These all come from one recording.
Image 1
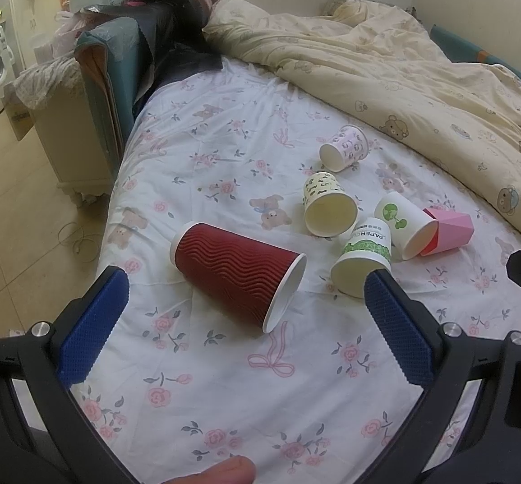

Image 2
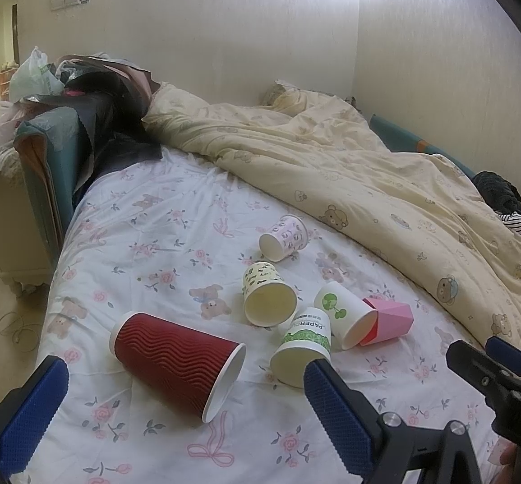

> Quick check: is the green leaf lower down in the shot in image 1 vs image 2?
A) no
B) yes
A
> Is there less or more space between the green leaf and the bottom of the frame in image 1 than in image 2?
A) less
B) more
B
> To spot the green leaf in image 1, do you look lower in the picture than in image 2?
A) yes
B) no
B
